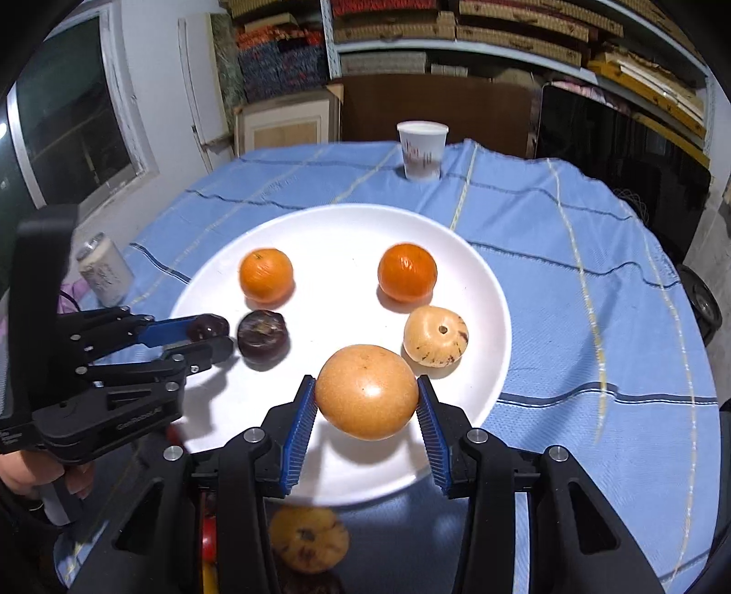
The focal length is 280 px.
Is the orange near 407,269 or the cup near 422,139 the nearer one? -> The orange
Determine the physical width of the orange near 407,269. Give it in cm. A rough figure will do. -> 4 centimetres
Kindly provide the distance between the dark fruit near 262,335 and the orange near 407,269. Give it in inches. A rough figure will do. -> 4 inches
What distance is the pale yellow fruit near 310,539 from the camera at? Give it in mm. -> 97 millimetres
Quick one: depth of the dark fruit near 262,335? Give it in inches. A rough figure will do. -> 7 inches
